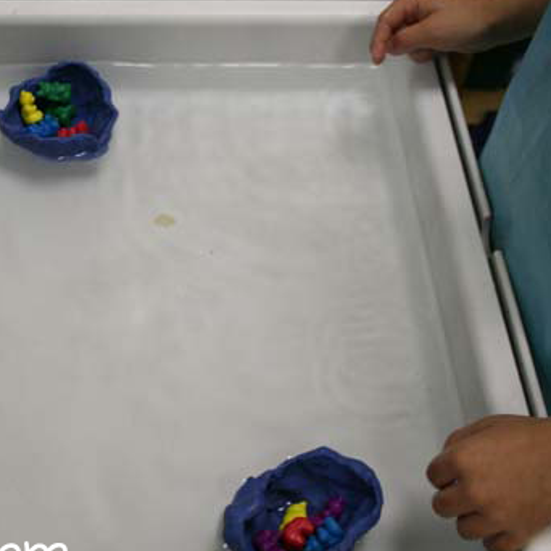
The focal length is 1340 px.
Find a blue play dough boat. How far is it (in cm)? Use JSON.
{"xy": [311, 488], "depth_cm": 81.3}
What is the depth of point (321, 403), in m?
0.840
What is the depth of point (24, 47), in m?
0.970
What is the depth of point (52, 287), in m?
0.886
